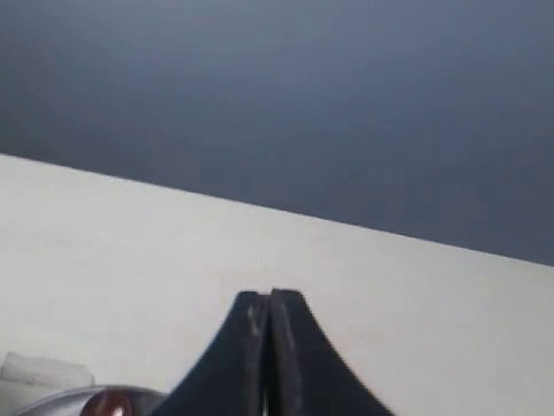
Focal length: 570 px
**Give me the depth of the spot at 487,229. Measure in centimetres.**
101.2 cm

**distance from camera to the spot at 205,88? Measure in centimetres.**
98.2 cm

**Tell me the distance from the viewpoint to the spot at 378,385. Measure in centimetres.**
52.7 cm

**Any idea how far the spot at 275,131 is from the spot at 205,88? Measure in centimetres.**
14.5 cm

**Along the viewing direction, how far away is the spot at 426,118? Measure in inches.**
36.8 in

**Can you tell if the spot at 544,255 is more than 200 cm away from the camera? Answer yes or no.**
no

